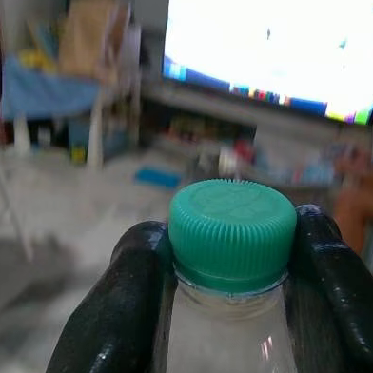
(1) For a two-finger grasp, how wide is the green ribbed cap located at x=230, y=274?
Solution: 27 mm
